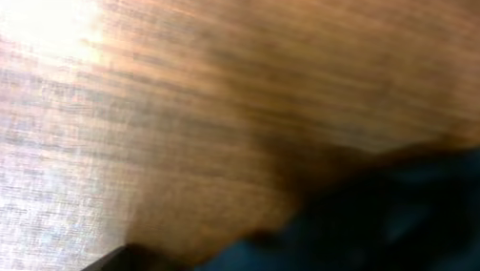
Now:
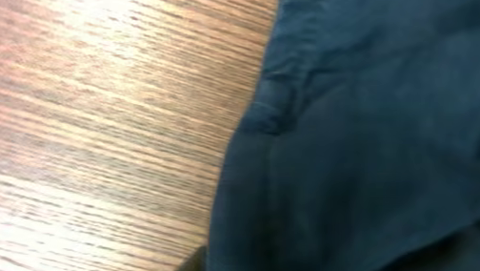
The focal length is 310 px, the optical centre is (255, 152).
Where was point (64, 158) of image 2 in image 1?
out of view
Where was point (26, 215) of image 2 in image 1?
out of view
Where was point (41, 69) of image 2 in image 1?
out of view
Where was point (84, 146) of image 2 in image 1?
out of view
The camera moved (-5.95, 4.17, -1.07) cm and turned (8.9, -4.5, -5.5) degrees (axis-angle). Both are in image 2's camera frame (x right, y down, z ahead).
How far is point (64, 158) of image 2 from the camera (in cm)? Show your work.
In image 1: out of view, so can't triangulate
Estimated depth ≈ 10.0 cm
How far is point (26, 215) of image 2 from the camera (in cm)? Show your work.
In image 1: out of view, so can't triangulate
Estimated depth ≈ 10.2 cm
